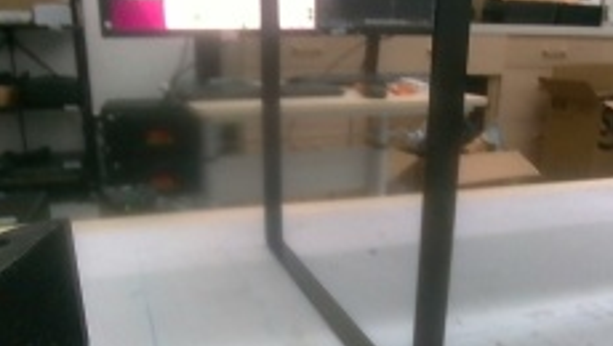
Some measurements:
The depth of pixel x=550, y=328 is two hundred seventy-four millimetres.
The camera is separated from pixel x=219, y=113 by one thousand three hundred forty-seven millimetres.
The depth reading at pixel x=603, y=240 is three hundred ninety-eight millimetres.
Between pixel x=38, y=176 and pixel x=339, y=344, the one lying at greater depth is pixel x=38, y=176.
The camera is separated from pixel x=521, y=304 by two hundred ninety-nine millimetres.
